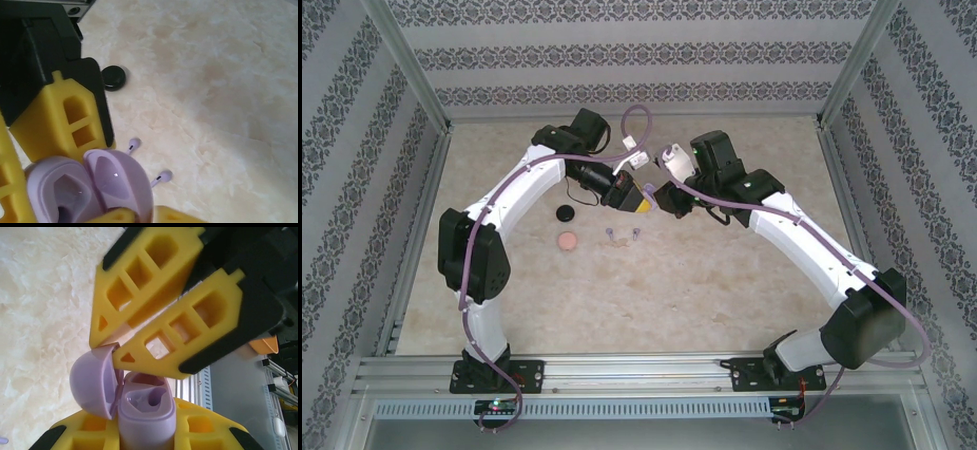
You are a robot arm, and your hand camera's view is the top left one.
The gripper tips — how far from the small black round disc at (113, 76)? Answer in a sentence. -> The distance from the fingertips to the small black round disc at (113, 76) is 31.8 cm.
